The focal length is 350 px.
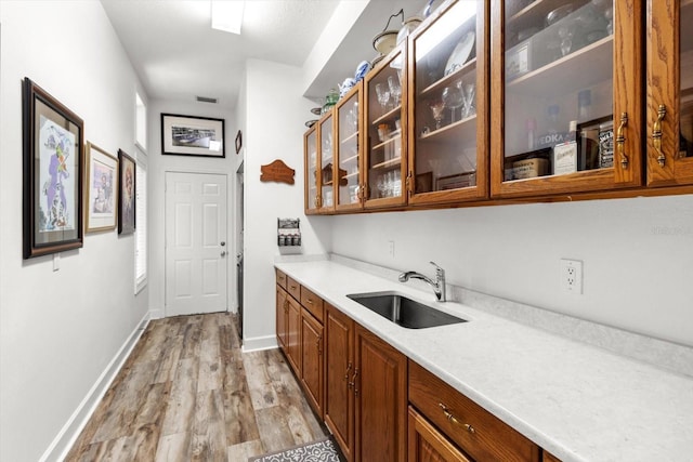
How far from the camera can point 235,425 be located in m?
2.16

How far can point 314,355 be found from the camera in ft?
7.06

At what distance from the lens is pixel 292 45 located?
3119mm

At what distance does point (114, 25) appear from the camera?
2.80 meters

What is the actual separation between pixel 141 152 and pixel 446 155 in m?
3.79

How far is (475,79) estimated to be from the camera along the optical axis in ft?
4.27

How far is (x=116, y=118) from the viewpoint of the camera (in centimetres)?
295

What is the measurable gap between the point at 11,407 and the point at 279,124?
110 inches

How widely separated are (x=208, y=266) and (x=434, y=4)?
4.21 m

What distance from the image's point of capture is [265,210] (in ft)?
11.1

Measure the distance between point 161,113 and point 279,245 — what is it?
2.66 metres

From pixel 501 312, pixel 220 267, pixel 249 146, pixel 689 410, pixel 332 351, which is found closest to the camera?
pixel 689 410

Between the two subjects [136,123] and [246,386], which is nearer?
[246,386]

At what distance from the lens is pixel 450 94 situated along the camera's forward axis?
1.52 meters

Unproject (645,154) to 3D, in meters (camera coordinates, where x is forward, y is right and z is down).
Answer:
(0.79, 0.68, -0.18)

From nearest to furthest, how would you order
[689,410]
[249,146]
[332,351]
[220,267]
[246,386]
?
1. [689,410]
2. [332,351]
3. [246,386]
4. [249,146]
5. [220,267]

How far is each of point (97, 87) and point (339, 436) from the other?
2830 mm

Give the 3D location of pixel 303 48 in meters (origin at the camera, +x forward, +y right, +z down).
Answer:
(3.16, -0.39, -1.68)

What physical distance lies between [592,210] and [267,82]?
3077 millimetres

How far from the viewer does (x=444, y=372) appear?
976mm

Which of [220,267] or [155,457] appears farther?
[220,267]

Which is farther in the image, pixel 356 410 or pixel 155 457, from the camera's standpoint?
pixel 155 457

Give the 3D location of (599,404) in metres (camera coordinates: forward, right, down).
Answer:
(0.80, 0.59, 0.40)
